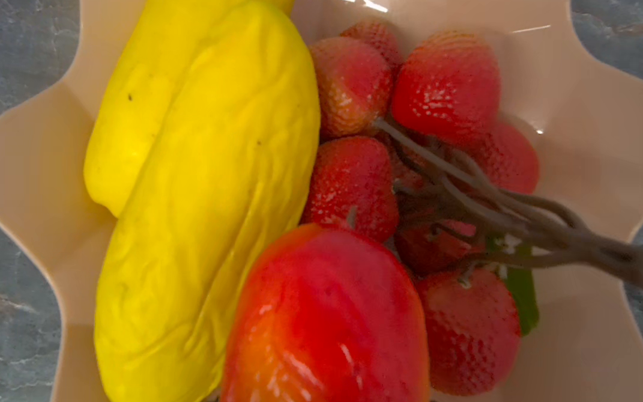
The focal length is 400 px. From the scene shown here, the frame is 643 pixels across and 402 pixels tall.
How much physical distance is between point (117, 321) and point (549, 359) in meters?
0.15

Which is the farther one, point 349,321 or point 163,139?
point 163,139

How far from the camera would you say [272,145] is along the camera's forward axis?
10.8 cm

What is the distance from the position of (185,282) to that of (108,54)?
114 mm

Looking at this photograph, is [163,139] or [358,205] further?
[358,205]

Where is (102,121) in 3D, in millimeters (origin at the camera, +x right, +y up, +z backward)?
(-77, 27, -141)

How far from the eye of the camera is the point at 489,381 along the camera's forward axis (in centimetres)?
12.6

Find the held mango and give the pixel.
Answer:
(323, 391)

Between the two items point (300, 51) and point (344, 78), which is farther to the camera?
point (344, 78)

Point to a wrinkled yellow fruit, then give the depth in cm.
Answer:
(215, 197), 10.4 cm

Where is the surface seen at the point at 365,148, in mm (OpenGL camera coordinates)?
(15, 17, -136)

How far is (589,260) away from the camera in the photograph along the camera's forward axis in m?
0.09

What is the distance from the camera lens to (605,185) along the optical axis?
0.545ft

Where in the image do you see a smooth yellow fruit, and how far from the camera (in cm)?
[172, 35], 13.7 cm

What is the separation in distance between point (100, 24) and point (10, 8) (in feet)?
0.35

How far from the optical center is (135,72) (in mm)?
136

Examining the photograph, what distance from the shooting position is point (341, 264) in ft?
0.26

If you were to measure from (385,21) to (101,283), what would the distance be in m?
0.17

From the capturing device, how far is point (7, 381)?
189mm

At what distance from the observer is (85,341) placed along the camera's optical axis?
14.3 cm
